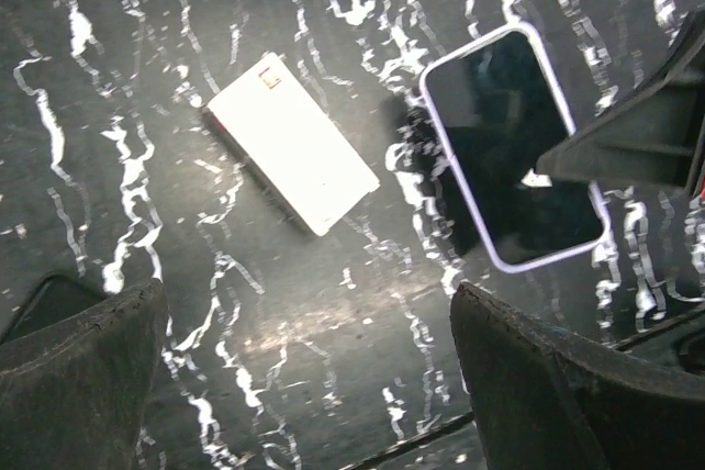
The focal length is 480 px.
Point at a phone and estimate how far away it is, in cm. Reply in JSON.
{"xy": [490, 88], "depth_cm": 30.3}
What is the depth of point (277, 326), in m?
0.335
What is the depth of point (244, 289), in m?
0.330
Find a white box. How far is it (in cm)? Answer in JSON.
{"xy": [273, 121], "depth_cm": 30.1}
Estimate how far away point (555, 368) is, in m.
0.086
